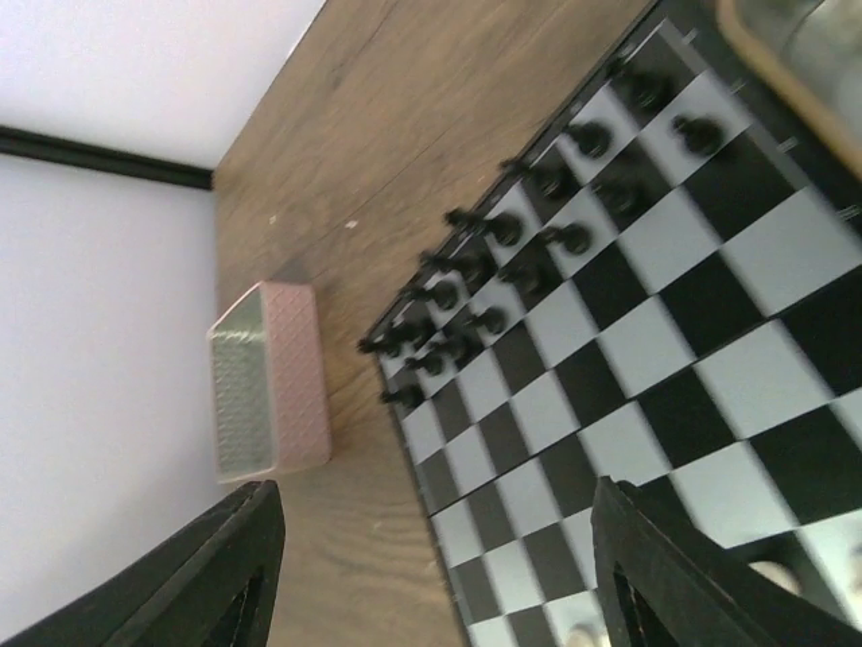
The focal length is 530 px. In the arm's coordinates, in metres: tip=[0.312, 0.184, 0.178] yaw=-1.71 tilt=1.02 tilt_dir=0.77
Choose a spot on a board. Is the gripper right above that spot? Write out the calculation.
Board: at (633, 337)
Going straight down, the gripper lands at: (767, 449)
Gap right in the image: about -0.048 m
Gap up in the image: about 0.043 m
Image right, in the arm's axes = (cos(yaw), sin(yaw)) = (cos(-1.71), sin(-1.71)) = (-0.139, -0.990)
Image up, in the arm's axes = (-sin(yaw), cos(yaw)) = (0.990, -0.139)
Move = gap right * image right + gap up * image up = -0.048 * (-0.139, -0.990) + 0.043 * (0.990, -0.139) = (0.049, 0.042) m
Target = tip + move = (0.312, 0.184) + (0.049, 0.042) = (0.361, 0.226) m
Distance to move = sqrt(0.049^2 + 0.042^2) = 0.065 m
Lined up (within 0.02 m)? 0.065 >= 0.02, so no
